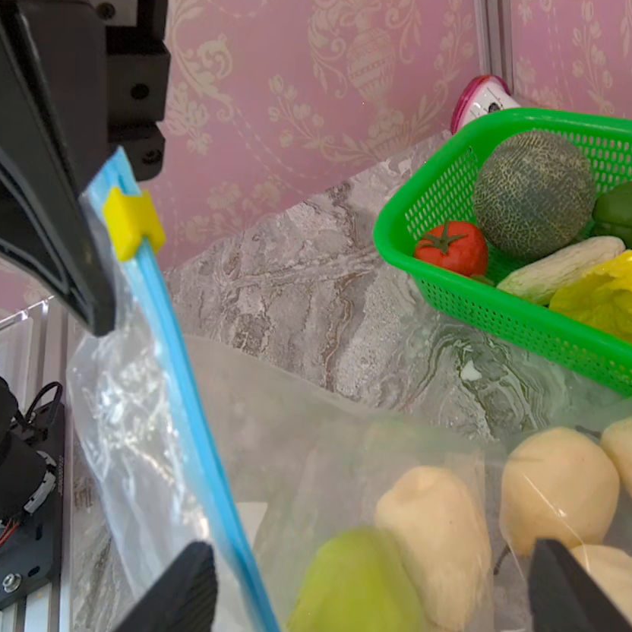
### Is the melon more than 9.7 inches wide?
No.

### State whether the blue zip strip lies to the right or left of the red tomato located at (455, 248) as seen in the image.
left

### Which side of the image would the melon move toward on its way to the blue zip strip, the left or the right?
left

### The melon is fixed in place. Closer to the camera or farther from it: which way does the blue zip strip have to go to reach it?
farther

### To reach the red tomato located at (455, 248), which is stationary, would the blue zip strip move closer to the camera or farther from the camera?
farther

